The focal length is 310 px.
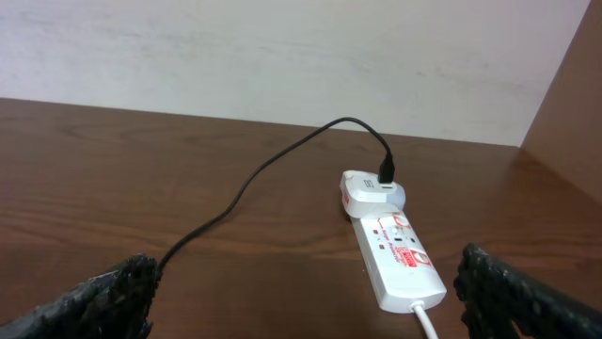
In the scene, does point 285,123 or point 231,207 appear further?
point 285,123

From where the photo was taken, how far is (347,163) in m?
0.51

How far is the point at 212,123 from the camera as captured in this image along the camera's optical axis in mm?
581

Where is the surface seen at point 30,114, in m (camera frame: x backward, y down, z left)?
(-0.528, -0.094, 0.468)

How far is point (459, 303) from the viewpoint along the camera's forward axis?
29.2cm

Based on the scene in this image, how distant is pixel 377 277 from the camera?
0.956 feet

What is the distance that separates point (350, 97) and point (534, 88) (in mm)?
387

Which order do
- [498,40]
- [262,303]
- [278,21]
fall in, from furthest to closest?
[498,40] → [278,21] → [262,303]

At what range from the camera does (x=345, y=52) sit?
56.4 centimetres

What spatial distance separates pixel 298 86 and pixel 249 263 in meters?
0.38

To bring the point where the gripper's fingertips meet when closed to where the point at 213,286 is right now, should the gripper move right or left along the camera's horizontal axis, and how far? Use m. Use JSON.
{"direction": "left", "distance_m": 0.078}

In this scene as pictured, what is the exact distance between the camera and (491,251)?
1.185 ft

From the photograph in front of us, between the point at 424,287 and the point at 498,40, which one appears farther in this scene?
the point at 498,40

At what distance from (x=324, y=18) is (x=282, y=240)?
0.40 meters

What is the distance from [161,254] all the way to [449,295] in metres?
0.29

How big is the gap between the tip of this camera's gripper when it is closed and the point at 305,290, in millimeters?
208

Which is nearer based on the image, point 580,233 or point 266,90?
point 580,233

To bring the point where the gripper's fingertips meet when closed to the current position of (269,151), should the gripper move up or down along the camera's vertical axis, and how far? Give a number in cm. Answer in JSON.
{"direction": "up", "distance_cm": 6.3}

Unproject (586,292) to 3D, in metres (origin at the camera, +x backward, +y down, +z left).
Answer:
(-0.325, 0.133, -0.308)

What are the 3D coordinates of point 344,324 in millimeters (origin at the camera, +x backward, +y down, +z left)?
(-262, 135, -40)

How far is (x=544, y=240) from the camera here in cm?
39.1

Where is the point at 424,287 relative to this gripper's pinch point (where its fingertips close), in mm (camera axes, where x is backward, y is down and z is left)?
(-176, 72, -113)

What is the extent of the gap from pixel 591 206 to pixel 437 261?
0.34m

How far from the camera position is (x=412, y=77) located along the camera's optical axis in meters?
0.60

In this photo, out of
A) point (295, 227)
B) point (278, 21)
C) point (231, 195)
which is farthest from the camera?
point (278, 21)

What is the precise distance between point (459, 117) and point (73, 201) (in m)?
0.69

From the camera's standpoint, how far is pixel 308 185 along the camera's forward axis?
1.435 ft
